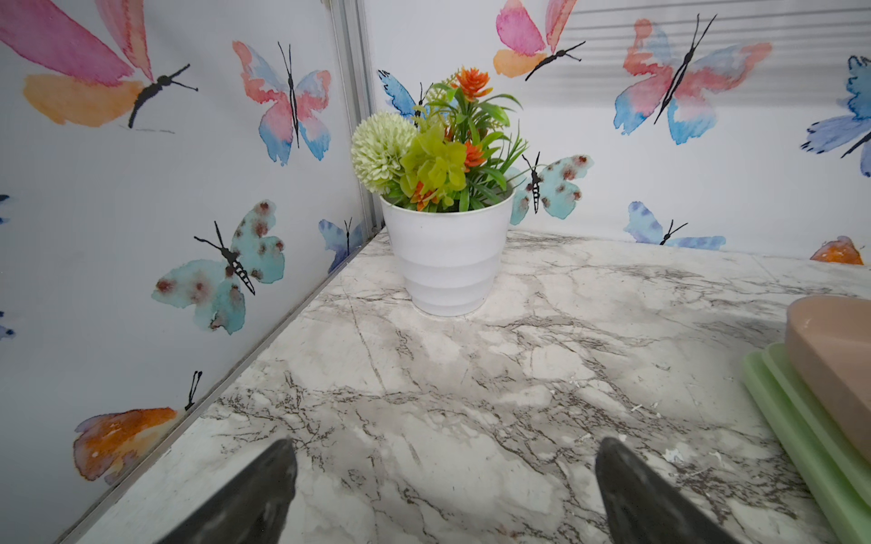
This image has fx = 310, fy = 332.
end effector tip to the white flower pot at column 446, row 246 distance: 17.4 centimetres
